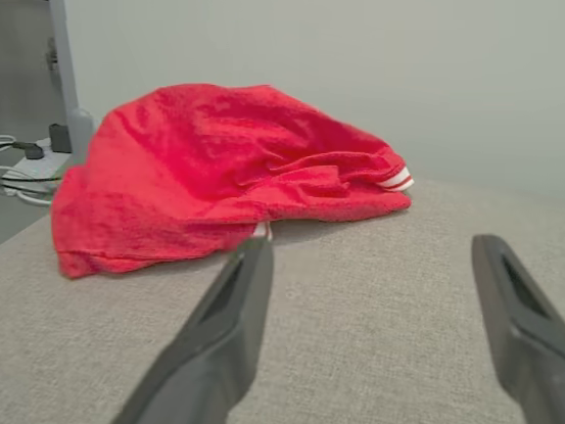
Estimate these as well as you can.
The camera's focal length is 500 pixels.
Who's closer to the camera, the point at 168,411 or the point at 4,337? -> The point at 168,411 is closer.
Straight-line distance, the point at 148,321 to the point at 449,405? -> My estimate is 16.6cm.
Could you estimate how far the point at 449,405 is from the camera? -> Approximately 23.2cm.
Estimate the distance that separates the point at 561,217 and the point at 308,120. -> approx 23.7cm
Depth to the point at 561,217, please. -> About 40.9cm.
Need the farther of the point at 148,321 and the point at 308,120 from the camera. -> The point at 308,120 is deeper.
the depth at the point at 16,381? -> Estimated at 26.4cm.
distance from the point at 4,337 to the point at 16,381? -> It's about 3.7cm.
